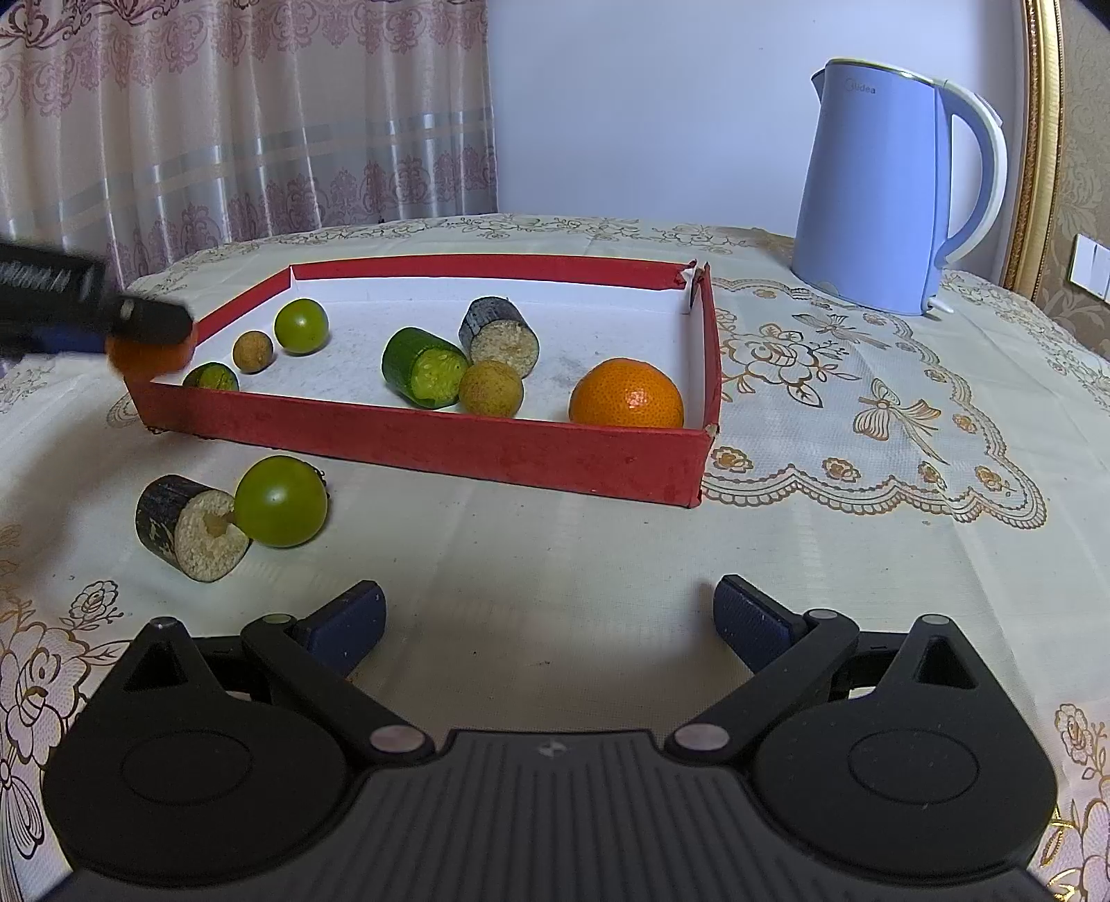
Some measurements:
1. If you index the photo as a matrix with rows counted from the top, does the blue kettle sit in an earlier row than the small orange at <618, 393>?
yes
2. Listing them left to right as the camera sees them, which should I name first, the small orange at <618, 393> or the blue kettle?
the small orange
3. If the photo were cut vertically halfway between the blue kettle and the small orange at <618, 393>, would the blue kettle be on the left or right piece?
right
4. Which is nearer to bumping into the top border of the picture: the small orange at <618, 393> or the blue kettle?
the blue kettle
